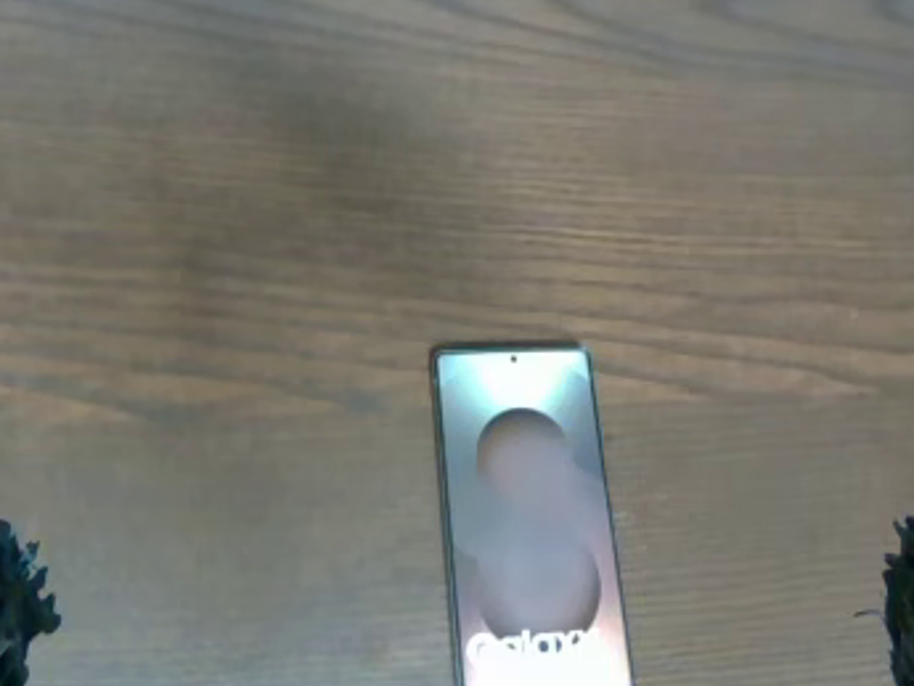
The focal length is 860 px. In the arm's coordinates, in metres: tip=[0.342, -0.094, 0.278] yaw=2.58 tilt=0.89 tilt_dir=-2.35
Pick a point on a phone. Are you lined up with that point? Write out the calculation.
Phone: pixel (528, 546)
Going straight down, the gripper lands at: (256, 614)
Offset right in the image ≈ 0.114 m
Offset up in the image ≈ 0.029 m
Image right, in the arm's axes = (cos(yaw), sin(yaw)) = (cos(2.58), sin(2.58)) = (-0.846, 0.533)
Image up, in the arm's axes = (-sin(yaw), cos(yaw)) = (-0.533, -0.846)
Move = offset right × image right + offset up × image up = 0.114 × (-0.846, 0.533) + 0.029 × (-0.533, -0.846) = (-0.112, 0.036) m
New position = tip + move = (0.342, -0.094) + (-0.112, 0.036) = (0.230, -0.058) m
Length of the move = √((-0.112)² + 0.036²) = 0.118 m
Lined up (within 0.02 m)? 0.118 ≥ 0.02, so no
